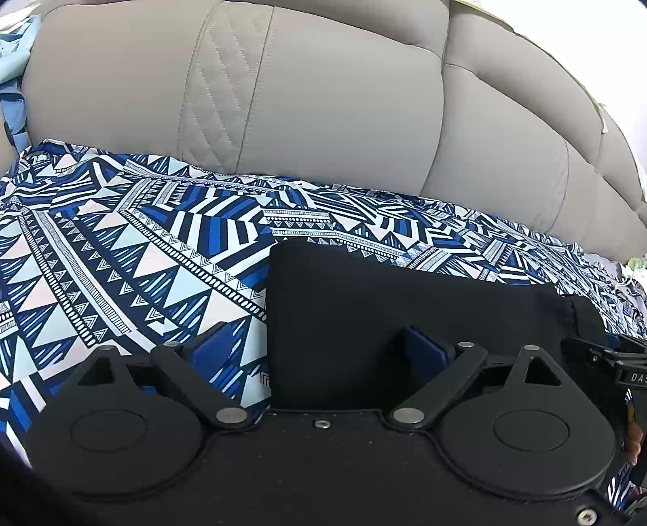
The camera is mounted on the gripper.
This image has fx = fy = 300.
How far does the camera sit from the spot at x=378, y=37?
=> roughly 37 centimeters
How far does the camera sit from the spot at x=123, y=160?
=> roughly 31 centimeters
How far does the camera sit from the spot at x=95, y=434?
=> roughly 4 centimeters
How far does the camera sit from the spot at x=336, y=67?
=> roughly 35 centimeters
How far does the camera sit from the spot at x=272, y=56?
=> roughly 32 centimeters
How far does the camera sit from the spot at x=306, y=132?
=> roughly 38 centimeters
